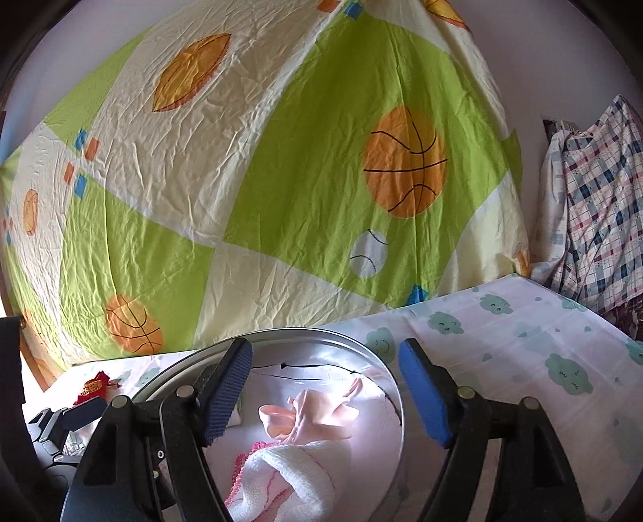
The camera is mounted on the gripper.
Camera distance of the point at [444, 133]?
About 29.6 cm.
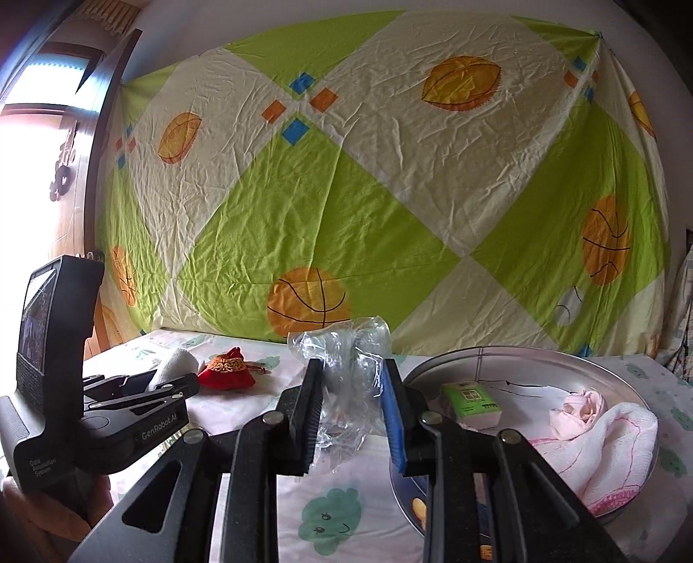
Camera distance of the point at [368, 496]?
About 17.5 cm.
